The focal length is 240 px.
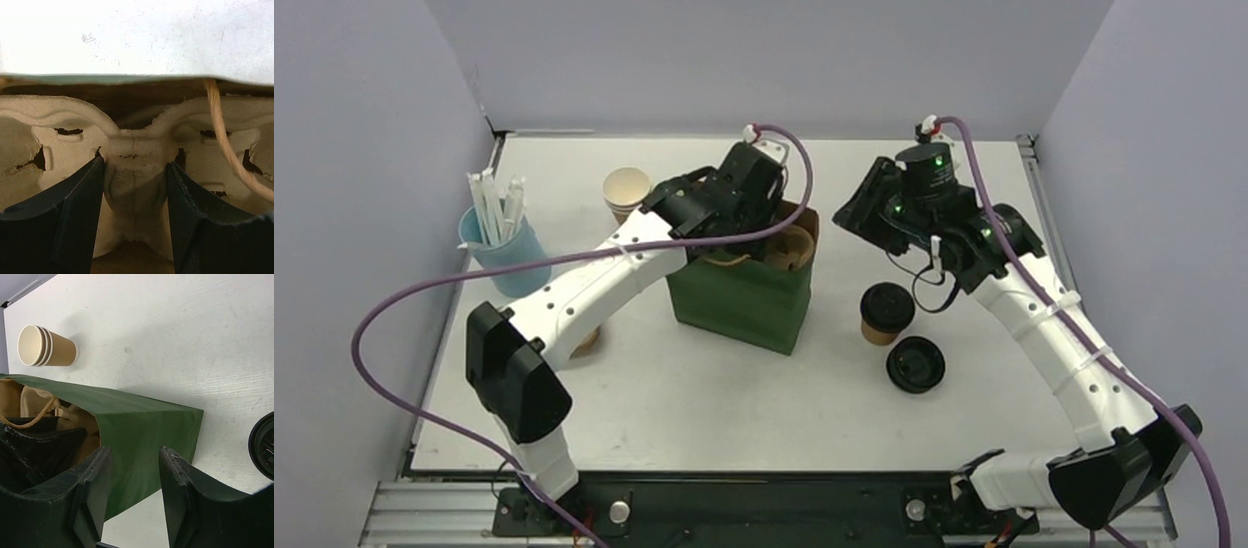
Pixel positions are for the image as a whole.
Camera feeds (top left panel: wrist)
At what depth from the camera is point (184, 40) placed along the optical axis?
326 mm

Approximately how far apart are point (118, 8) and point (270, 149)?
0.920 ft

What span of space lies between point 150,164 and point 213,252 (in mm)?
79

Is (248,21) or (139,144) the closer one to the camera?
(139,144)

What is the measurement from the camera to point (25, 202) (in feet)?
0.269

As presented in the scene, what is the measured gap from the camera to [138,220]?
14.2 cm

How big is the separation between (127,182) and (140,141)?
24mm

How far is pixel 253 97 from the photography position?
121 mm

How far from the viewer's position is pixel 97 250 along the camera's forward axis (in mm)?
150

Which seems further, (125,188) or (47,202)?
(125,188)

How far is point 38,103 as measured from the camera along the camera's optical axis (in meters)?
0.130

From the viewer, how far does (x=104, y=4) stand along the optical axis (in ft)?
1.079

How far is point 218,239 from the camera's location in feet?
0.159

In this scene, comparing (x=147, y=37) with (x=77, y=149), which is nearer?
(x=77, y=149)

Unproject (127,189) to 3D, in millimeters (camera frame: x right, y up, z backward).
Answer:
(-5, -29, -135)

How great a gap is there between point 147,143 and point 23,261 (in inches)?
3.33

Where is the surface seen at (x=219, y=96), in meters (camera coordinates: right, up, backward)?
(0.042, 0.020, -0.122)
